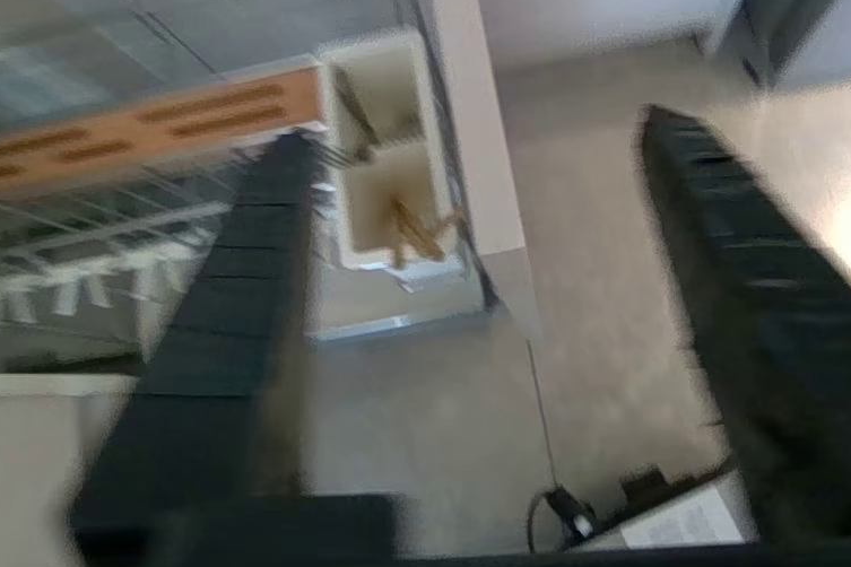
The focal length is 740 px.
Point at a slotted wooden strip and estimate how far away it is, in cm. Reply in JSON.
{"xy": [110, 137], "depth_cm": 54.4}
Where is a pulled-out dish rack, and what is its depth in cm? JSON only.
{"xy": [156, 232], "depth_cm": 61.4}
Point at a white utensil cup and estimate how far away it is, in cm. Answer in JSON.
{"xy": [388, 176], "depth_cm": 49.5}
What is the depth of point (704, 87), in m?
1.01
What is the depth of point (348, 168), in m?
0.49
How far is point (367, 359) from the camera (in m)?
1.01
